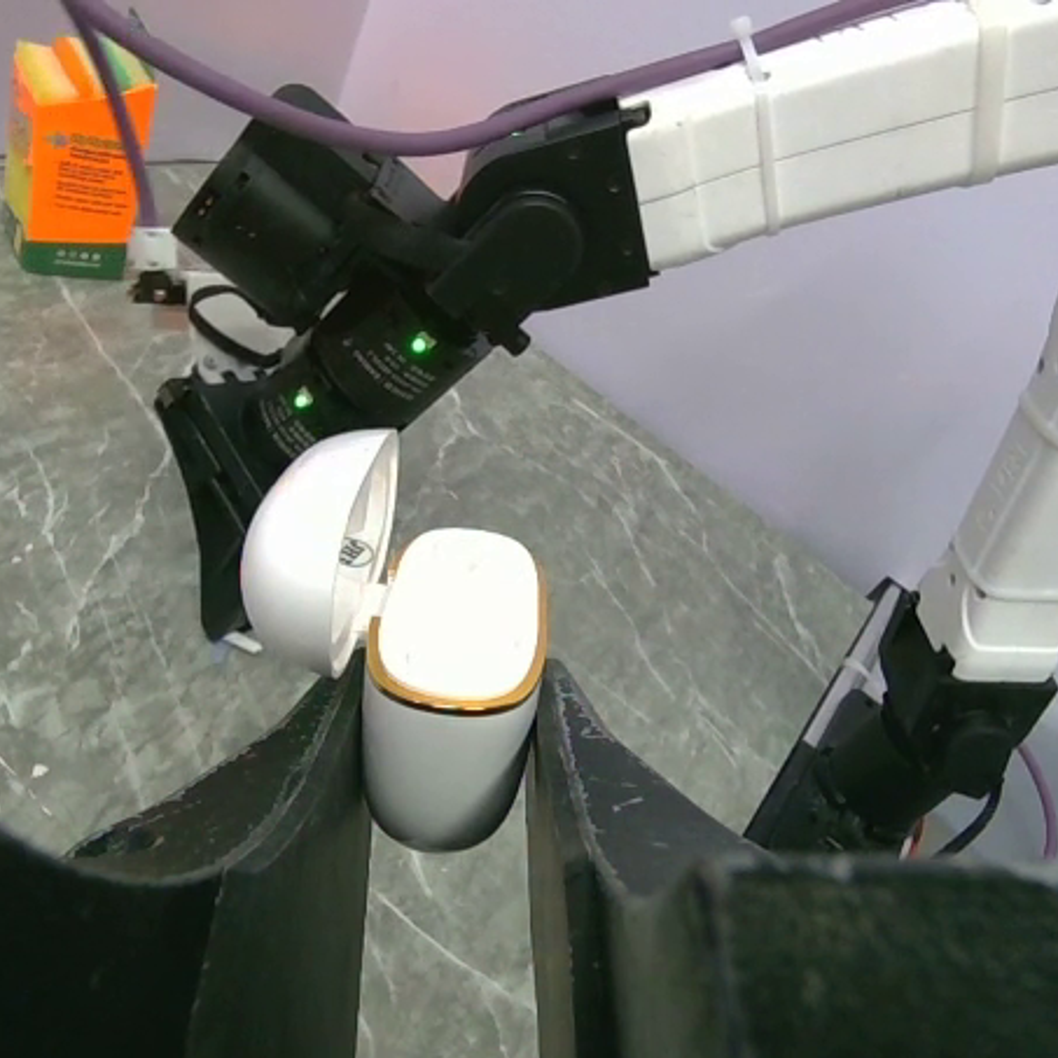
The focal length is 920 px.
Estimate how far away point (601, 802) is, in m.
0.087
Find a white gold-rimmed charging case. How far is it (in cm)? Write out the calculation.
Location: (449, 629)
Edge pixels: (302, 456), (517, 785)
Size in the image = sqrt((517 - 302)^2 + (785 - 456)^2) = 393 px
True size ≈ 5.1 cm
Depth = focal length * true size / size in the image = 920 * 5.1 / 393 = 11.9 cm
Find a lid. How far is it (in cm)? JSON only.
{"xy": [321, 526], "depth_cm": 11.1}
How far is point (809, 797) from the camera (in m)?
0.546
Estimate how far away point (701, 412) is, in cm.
83.6
